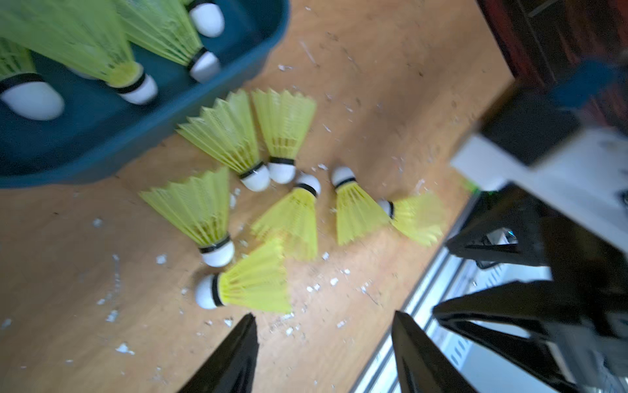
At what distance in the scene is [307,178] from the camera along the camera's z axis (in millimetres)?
229

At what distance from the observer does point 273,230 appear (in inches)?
8.96

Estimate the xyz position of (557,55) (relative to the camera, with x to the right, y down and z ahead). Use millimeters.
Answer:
(479, -268, 440)

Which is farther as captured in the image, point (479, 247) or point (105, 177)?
point (479, 247)

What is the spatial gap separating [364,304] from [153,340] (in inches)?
8.43

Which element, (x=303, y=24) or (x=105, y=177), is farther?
(x=303, y=24)

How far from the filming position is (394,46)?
0.331 m

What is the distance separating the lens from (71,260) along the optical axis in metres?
0.167

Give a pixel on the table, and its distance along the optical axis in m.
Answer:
(391, 84), 0.321 m

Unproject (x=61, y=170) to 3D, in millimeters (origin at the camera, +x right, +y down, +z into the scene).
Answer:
(-143, -15, 122)

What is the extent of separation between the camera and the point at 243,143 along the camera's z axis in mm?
196

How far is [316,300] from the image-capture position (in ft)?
0.806

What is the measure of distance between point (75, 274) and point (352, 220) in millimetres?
238

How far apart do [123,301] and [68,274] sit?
41mm

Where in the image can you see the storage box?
(135, 142)

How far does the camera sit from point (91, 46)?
0.505 ft

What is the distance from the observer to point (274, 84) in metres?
0.246

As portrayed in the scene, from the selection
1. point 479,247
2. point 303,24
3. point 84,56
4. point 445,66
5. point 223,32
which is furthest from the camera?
point 445,66

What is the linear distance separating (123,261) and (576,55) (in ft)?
2.520
